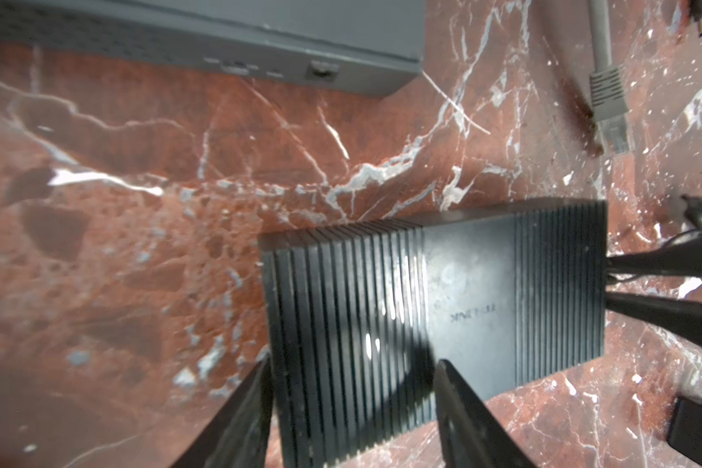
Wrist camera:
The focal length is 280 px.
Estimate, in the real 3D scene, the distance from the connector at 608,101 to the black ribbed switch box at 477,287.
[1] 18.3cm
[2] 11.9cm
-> [2] 11.9cm
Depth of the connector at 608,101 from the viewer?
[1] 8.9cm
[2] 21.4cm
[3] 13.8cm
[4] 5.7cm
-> [3] 13.8cm
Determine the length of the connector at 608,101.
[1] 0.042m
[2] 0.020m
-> [1] 0.042m
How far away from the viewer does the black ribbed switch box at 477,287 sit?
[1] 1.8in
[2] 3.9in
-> [2] 3.9in
